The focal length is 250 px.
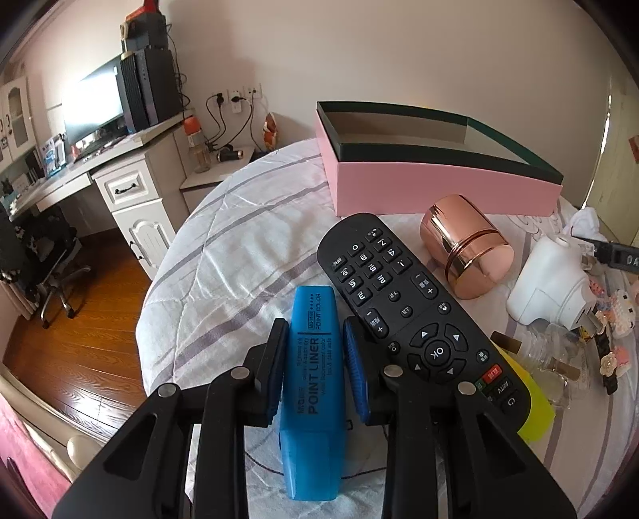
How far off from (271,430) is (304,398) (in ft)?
0.076

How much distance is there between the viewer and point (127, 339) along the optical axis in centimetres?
86.0

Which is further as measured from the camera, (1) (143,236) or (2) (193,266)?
(1) (143,236)

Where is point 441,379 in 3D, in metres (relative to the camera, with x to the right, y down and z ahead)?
(0.052, 0.047, 0.082)

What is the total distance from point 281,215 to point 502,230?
0.647ft

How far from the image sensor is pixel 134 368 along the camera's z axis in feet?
2.515

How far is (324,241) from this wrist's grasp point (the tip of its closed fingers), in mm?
51

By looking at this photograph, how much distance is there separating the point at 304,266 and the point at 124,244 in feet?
5.840

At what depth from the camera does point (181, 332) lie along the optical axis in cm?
11.7

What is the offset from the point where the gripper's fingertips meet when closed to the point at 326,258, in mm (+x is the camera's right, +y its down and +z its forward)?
(7, -38, 10)

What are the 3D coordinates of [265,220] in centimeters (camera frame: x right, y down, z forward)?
(-3.7, -3.3, 18.5)

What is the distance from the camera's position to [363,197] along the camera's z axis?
0.592ft

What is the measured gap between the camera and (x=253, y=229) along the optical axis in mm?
177

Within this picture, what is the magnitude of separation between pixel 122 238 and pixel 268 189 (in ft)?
5.898

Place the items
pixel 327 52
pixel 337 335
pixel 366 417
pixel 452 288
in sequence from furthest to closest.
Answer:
pixel 327 52 → pixel 452 288 → pixel 337 335 → pixel 366 417

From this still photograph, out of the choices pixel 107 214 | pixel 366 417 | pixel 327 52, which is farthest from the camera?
pixel 107 214

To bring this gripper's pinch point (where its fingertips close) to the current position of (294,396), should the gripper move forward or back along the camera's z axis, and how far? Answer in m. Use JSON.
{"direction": "back", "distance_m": 0.048}

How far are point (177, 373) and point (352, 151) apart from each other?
172mm

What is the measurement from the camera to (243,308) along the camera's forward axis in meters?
0.128

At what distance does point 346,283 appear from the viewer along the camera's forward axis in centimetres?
12.6

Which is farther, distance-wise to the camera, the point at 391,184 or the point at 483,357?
the point at 391,184

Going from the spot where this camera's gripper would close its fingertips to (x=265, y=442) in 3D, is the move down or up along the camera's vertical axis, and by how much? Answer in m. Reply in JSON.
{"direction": "down", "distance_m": 0.039}

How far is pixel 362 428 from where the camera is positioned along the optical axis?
83 mm

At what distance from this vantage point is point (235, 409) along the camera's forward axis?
0.058 metres

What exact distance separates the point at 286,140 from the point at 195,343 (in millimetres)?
1268

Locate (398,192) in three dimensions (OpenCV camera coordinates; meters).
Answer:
(0.066, -0.055, 0.177)
